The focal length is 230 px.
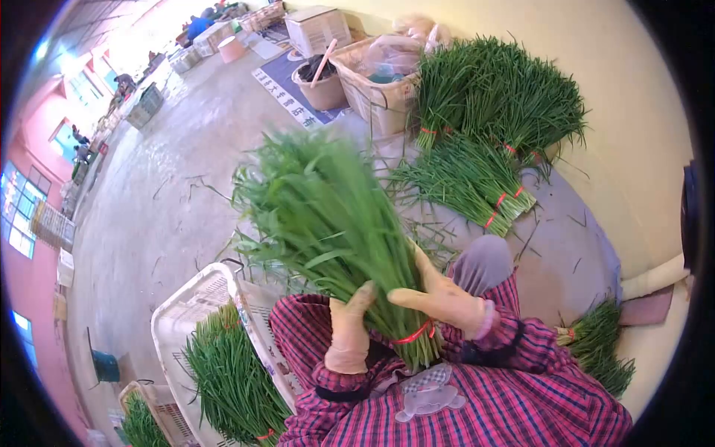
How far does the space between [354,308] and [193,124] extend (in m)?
2.21

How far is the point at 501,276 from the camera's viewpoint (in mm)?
341

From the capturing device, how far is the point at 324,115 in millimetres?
1245

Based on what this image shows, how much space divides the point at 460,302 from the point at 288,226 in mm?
241

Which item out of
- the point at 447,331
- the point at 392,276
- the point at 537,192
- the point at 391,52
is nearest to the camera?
the point at 392,276

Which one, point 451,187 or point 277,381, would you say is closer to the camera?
point 277,381

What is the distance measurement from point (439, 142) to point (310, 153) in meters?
0.82

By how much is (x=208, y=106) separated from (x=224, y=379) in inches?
85.35

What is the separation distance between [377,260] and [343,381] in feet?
0.61

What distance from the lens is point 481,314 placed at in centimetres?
24.0

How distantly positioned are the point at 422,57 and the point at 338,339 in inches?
37.13

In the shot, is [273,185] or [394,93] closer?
[273,185]

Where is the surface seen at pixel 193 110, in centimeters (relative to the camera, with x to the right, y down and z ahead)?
(-158.7, -108.7, 172.6)

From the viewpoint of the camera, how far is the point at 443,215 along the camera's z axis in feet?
2.81

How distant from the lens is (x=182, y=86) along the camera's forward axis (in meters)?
2.30

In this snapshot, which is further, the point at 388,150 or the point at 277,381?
the point at 388,150

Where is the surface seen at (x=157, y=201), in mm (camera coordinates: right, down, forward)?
(-1476, -125, 1295)

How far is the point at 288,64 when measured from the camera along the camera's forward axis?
1579mm

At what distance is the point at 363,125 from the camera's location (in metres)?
1.11

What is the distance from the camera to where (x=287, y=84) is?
143.3 cm

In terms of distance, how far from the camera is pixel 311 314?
420mm

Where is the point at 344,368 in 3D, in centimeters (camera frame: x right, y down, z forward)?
(-0.8, 21.0, 27.0)

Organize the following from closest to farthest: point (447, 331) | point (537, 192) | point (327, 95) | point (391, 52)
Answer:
point (447, 331) < point (537, 192) < point (391, 52) < point (327, 95)
